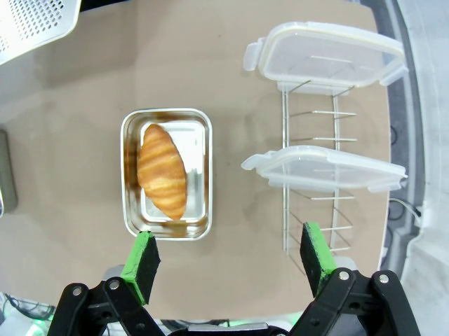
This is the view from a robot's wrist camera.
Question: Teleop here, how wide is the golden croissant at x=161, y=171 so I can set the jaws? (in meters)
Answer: Close to 0.070 meters.

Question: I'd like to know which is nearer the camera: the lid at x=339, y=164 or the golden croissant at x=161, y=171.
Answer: The lid is in front.

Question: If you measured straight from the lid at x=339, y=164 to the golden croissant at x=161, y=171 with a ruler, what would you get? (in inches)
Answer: Roughly 9.0 inches in a straight line.

